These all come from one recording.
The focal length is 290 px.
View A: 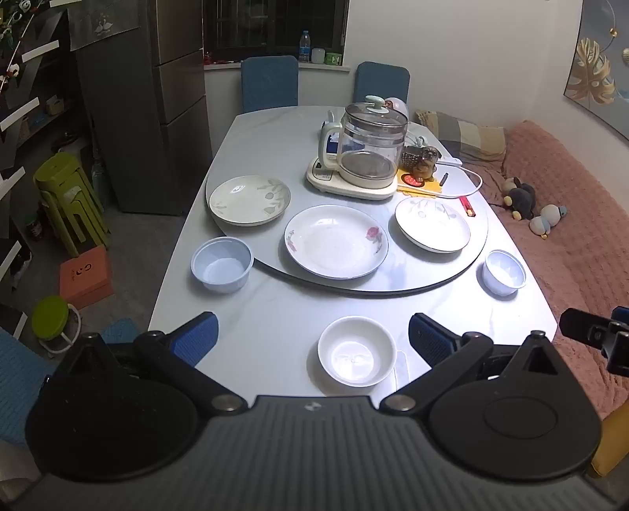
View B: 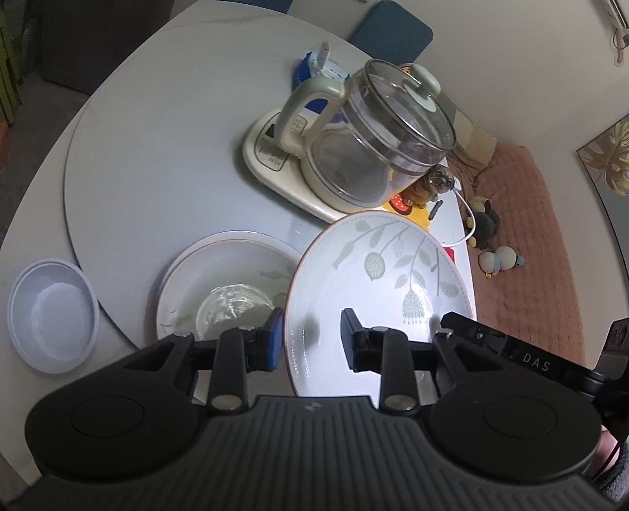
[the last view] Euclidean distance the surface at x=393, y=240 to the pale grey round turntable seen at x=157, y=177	12.0 inches
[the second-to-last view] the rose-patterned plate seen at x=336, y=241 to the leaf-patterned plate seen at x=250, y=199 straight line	10.0 inches
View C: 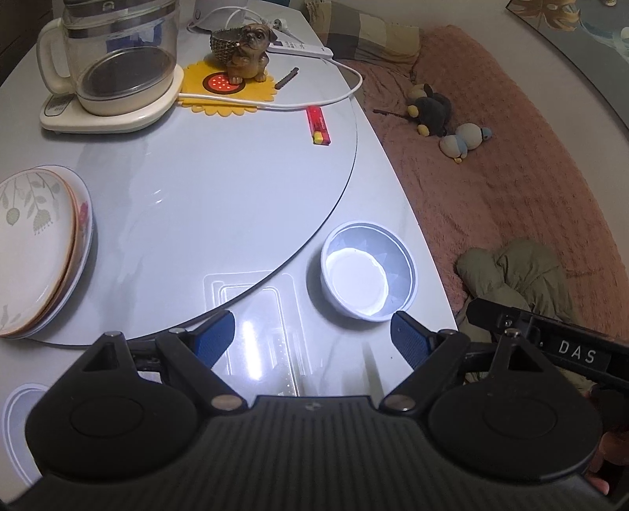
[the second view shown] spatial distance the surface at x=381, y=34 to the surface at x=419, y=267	59.1 inches
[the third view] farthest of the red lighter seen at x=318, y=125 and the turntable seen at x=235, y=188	the red lighter
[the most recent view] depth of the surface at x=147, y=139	12.9 inches
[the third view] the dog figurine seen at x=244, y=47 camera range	14.3 inches
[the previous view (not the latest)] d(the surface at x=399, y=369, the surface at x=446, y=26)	69.5 inches
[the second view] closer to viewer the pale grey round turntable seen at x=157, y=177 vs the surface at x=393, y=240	the surface at x=393, y=240
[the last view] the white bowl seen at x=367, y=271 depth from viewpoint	14.4 inches
